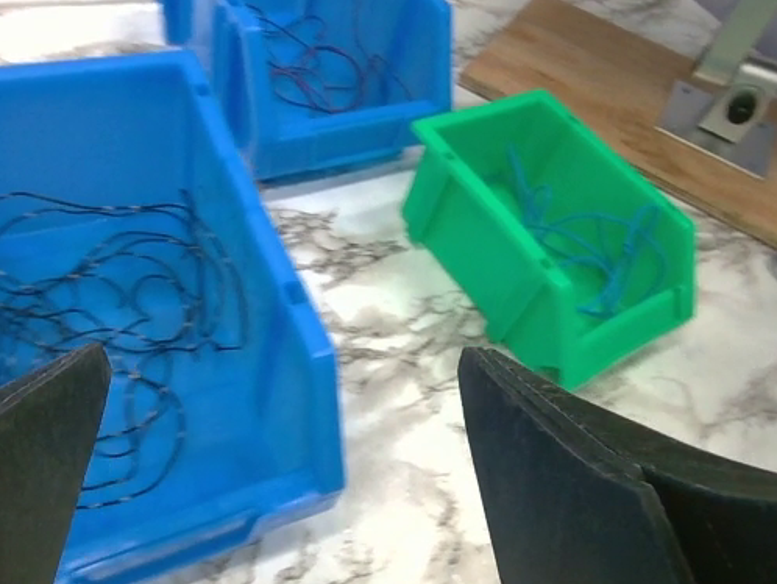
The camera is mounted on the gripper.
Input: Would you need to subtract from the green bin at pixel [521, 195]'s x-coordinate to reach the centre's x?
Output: yes
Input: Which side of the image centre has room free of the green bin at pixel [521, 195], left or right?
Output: left
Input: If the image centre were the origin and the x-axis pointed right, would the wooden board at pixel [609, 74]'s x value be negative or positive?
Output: positive
